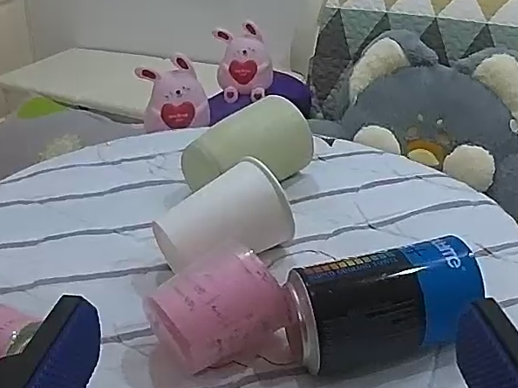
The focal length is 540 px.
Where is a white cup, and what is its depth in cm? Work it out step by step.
Location: (225, 226)
Opposite edges: (156, 240), (285, 192)
Span in the image = sqrt((285 - 156)**2 + (240 - 192)**2) = 138 px
Actual span ~ 9.9 cm
Distance from the camera = focal length * actual span / span in the image = 540 * 9.9 / 138 = 38.7 cm
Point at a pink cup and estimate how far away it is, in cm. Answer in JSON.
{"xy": [216, 322], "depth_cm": 29.6}
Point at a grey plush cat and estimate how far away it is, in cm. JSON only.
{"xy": [452, 134], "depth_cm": 94.7}
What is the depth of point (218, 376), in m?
0.310
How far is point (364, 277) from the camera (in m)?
0.299
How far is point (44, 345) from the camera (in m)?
0.094
